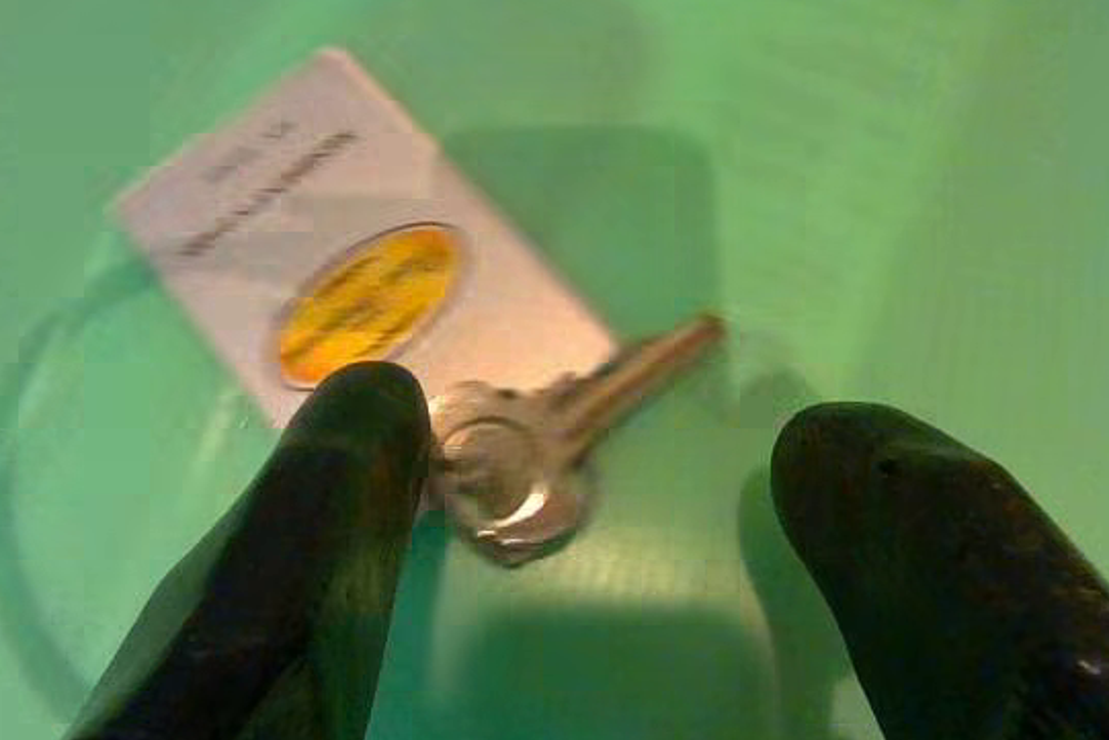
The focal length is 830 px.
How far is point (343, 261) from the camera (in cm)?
13.1
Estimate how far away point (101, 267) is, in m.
0.139
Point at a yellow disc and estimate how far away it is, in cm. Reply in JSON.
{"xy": [386, 292], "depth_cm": 12.8}
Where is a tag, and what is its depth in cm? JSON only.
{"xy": [318, 236], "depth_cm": 13.4}
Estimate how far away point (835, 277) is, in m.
0.129
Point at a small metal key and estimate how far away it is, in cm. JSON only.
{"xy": [513, 482], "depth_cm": 11.1}
